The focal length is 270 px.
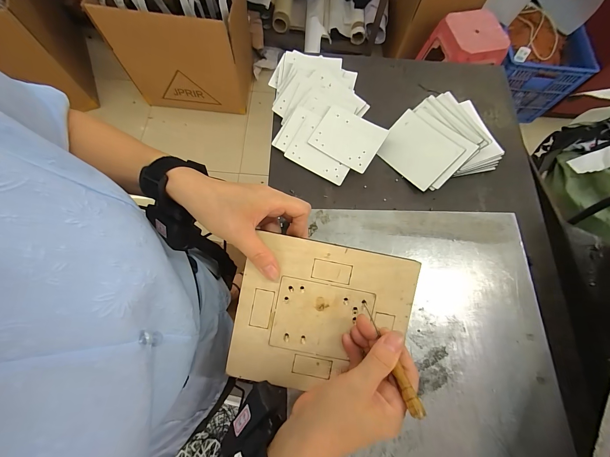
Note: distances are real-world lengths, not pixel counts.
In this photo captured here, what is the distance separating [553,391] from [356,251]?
0.292 metres

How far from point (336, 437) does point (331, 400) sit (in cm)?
2.4

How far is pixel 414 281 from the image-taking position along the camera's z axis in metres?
0.280

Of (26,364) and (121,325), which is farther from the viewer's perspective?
(121,325)

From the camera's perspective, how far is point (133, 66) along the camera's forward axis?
1350mm

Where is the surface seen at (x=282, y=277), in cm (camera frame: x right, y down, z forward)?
(-2.3, 5.2, 28.1)

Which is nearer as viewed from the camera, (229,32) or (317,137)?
(317,137)

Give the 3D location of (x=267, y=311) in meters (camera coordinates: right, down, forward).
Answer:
(-0.039, 0.088, 0.283)

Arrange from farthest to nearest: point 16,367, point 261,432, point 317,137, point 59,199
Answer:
1. point 317,137
2. point 261,432
3. point 59,199
4. point 16,367

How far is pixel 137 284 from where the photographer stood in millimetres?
212

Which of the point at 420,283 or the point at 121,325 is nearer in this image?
the point at 121,325

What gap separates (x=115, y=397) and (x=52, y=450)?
0.038 m

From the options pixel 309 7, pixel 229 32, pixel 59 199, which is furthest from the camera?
pixel 309 7

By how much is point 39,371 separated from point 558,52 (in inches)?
89.92

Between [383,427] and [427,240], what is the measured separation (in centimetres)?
23.3

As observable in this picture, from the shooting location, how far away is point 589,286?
43.1 centimetres

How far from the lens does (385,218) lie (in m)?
0.370

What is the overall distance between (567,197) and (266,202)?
963 mm

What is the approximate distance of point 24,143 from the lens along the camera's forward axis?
192 mm

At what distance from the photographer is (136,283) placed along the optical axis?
21.2cm

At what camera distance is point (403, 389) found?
22.3 cm

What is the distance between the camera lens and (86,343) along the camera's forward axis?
0.178m

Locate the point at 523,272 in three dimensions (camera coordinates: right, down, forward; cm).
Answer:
(29.6, 5.9, 36.1)
